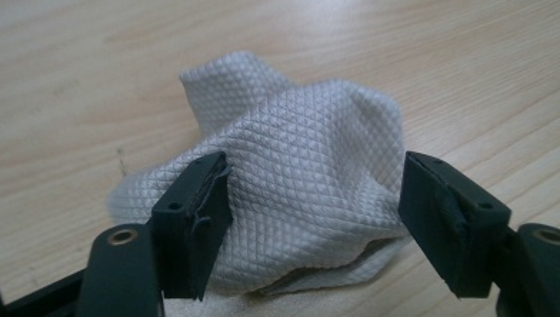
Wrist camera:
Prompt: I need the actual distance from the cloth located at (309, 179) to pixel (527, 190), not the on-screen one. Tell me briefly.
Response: Somewhere around 109 mm.

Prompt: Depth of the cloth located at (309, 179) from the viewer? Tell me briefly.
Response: Roughly 87 mm from the viewpoint.

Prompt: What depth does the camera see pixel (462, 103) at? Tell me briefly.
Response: Roughly 154 mm from the viewpoint.

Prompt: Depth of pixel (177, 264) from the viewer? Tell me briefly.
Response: I'd estimate 68 mm.

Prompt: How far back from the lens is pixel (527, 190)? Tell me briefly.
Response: Close to 131 mm.

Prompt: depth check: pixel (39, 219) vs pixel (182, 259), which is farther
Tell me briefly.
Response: Pixel (39, 219) is the farther one.

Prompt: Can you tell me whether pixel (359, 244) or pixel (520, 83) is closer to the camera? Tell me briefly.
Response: Should be pixel (359, 244).

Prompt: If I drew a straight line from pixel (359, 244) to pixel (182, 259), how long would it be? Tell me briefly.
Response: Somewhere around 50 mm.

